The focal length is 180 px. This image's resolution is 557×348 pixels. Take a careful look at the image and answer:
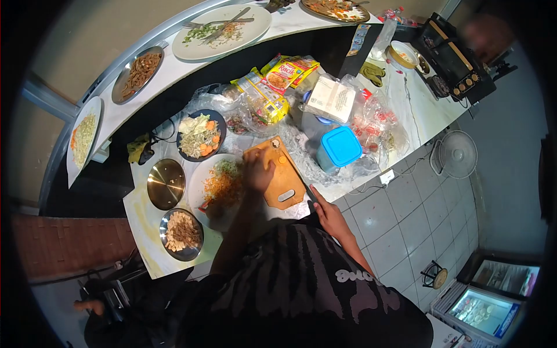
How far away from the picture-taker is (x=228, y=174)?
56.3 cm

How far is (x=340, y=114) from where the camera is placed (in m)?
0.379

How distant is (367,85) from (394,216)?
53.14 inches

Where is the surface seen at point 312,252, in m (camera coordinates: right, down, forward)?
(0.062, 0.142, 0.327)

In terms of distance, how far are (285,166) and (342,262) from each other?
1.205 feet

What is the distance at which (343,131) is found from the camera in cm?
45.4

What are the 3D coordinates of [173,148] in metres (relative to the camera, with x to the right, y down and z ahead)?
(-0.429, -0.123, 0.615)

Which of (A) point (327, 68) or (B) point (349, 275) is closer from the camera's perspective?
(B) point (349, 275)

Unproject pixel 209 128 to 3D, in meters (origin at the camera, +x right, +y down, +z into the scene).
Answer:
(-0.258, -0.184, 0.591)

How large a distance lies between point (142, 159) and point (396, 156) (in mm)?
1069

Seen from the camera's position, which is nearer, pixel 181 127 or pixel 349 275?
pixel 349 275

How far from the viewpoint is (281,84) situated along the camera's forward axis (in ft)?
1.873

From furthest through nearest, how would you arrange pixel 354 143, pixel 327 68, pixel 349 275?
1. pixel 327 68
2. pixel 354 143
3. pixel 349 275

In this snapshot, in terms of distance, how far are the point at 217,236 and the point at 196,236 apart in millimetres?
81

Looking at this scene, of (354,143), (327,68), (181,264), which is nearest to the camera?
(354,143)

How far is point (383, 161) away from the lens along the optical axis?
1.945 ft

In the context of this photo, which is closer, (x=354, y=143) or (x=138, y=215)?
(x=354, y=143)

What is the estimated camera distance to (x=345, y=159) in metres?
0.442

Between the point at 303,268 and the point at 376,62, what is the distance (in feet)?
3.077

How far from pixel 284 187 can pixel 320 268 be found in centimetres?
33.8

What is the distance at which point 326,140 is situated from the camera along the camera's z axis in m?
0.451

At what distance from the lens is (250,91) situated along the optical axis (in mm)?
585

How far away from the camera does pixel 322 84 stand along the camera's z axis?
0.388 metres
